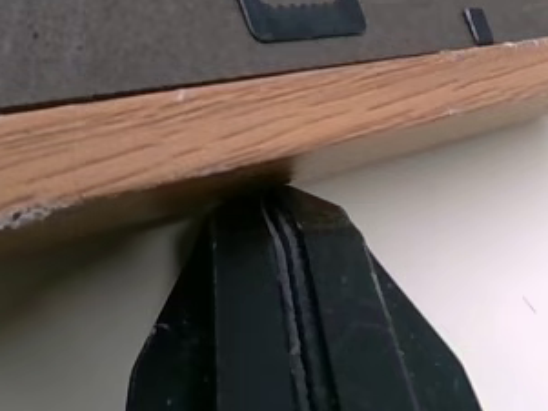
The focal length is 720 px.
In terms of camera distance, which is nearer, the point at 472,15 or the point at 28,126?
the point at 28,126

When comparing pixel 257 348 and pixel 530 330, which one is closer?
pixel 257 348

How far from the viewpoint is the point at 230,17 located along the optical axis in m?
0.089

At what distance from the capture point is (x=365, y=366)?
0.212 ft

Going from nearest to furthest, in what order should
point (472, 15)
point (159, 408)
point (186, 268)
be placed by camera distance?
1. point (159, 408)
2. point (186, 268)
3. point (472, 15)

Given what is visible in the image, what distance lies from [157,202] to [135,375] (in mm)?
19

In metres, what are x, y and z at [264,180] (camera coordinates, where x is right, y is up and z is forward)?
(-0.001, 0.003, 0.088)

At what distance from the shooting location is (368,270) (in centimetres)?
7.8

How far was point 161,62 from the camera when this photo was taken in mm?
79

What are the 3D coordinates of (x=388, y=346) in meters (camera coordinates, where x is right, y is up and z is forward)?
(0.010, -0.013, 0.068)

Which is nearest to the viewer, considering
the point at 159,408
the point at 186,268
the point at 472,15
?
the point at 159,408

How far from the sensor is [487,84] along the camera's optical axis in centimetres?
11.0

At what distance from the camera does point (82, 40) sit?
0.074 m

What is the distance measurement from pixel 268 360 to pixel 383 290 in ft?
0.061

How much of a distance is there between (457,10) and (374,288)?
0.064 meters

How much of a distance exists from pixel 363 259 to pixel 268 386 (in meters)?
0.022

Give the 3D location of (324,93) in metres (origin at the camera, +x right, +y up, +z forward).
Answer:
(0.006, 0.014, 0.087)

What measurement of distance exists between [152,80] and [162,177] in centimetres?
1.4

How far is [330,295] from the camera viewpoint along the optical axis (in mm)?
73

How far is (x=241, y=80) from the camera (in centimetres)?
8.6

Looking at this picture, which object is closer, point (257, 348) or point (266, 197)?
point (257, 348)

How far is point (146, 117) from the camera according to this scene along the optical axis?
7.1cm
